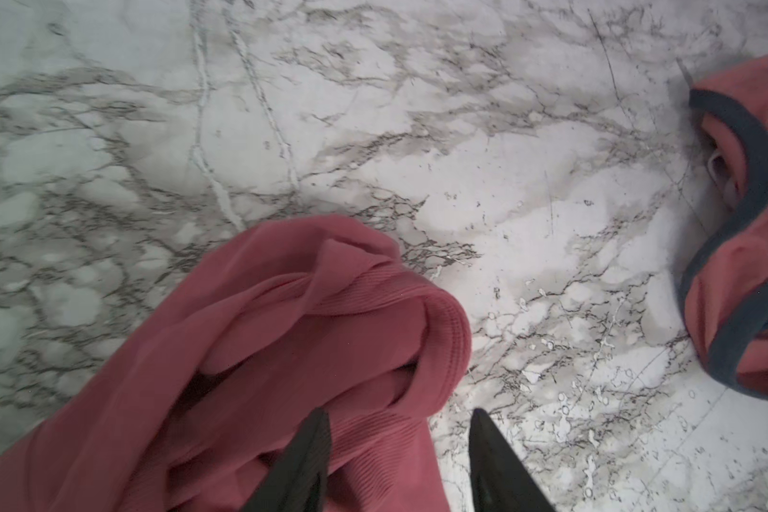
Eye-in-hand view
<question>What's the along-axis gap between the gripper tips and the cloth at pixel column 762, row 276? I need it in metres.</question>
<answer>About 0.137 m.</answer>
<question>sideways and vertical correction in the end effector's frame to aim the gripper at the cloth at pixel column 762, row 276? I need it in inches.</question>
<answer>Right: 10.8 in; down: 1.5 in.</answer>
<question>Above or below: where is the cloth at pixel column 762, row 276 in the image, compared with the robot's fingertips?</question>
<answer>Above.</answer>
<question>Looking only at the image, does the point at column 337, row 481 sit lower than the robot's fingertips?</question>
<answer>Yes.</answer>
